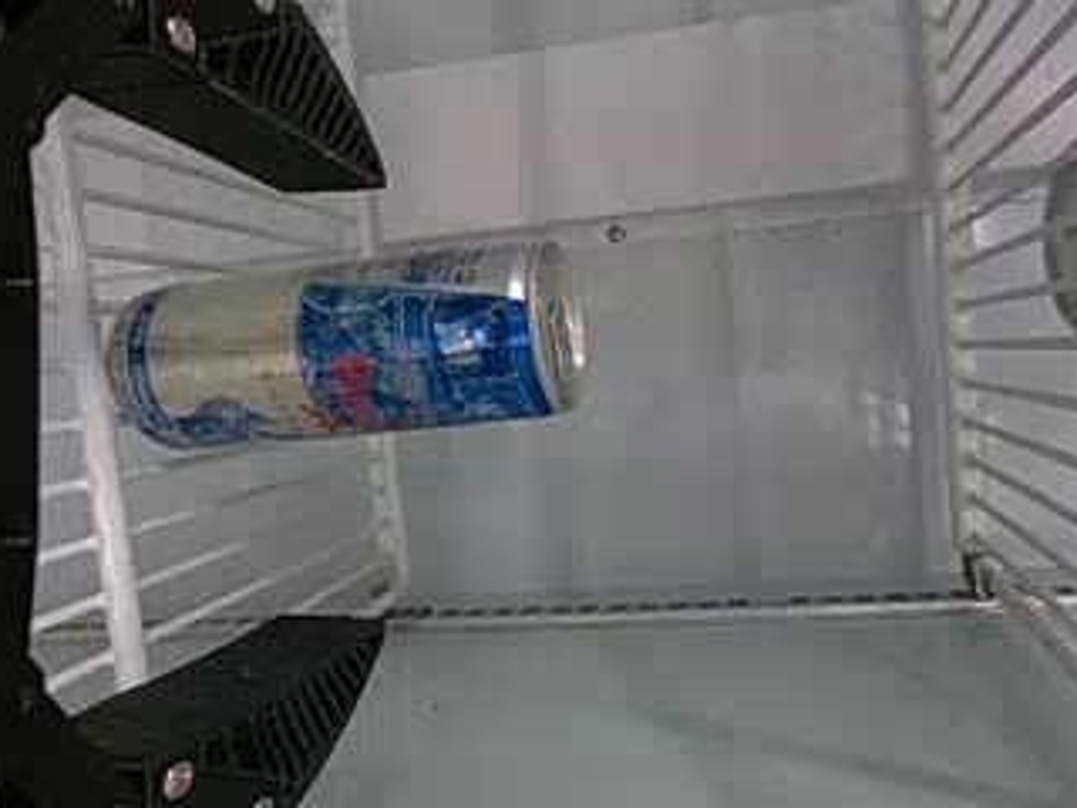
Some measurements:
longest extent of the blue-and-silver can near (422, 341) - 6 inches
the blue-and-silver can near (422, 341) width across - 2 inches
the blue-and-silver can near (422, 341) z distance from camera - 8 inches
